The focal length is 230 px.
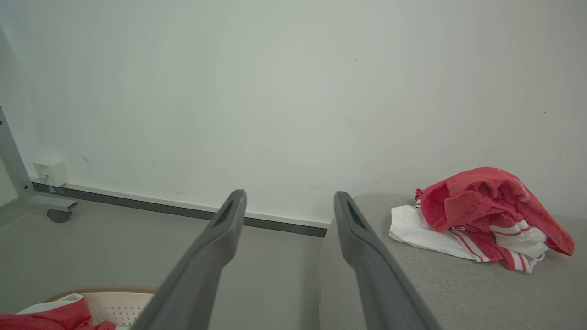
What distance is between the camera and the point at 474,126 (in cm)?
60.7

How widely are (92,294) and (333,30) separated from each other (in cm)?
77.7

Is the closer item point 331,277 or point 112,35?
point 331,277

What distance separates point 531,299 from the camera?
23.5cm

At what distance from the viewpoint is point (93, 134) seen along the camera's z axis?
0.733 meters

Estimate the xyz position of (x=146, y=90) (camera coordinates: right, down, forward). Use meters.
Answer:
(-0.435, -0.278, 0.654)

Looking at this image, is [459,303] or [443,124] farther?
[443,124]

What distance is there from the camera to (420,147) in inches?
25.70

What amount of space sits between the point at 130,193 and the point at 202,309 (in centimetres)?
95.2

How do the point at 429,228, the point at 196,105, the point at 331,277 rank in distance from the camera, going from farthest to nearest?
the point at 196,105
the point at 331,277
the point at 429,228

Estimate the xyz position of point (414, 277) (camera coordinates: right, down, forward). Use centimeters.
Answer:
(15.7, 12.0, 28.3)

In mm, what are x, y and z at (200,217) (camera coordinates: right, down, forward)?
(-350, 127, 844)

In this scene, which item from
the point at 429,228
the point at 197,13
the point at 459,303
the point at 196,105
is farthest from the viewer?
the point at 196,105

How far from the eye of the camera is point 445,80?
564 millimetres

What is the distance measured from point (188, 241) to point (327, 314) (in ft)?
1.792

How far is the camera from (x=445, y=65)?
549 millimetres

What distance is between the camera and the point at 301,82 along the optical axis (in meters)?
0.605

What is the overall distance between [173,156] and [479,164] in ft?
3.169

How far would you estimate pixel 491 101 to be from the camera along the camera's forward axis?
0.571 m

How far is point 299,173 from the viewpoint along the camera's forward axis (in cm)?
73.0

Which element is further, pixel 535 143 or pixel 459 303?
pixel 535 143

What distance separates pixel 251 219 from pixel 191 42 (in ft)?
1.891

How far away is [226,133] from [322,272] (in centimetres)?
48.6
